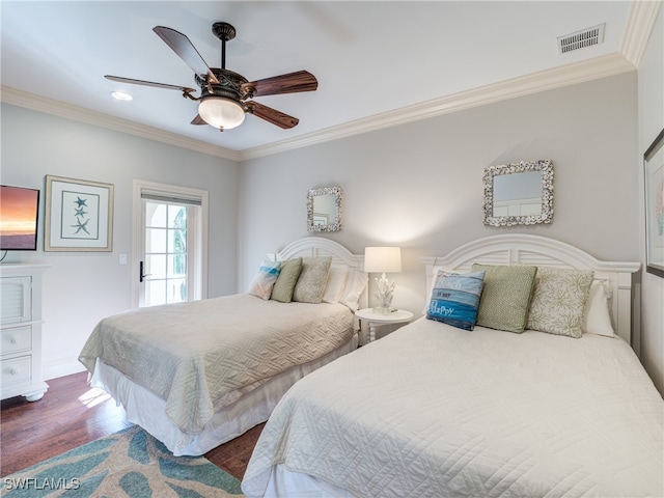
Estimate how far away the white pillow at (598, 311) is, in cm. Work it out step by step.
Edges: (595, 279), (605, 336)
Physical span ≈ 37.6 cm
Span in pixels = √((605 - 595)² + (336 - 279)²) = 58 px
Focal length ≈ 320 px
Distance from the camera = focal length · physical span / span in pixels = 320 · 37.6 / 58 = 207.4 cm
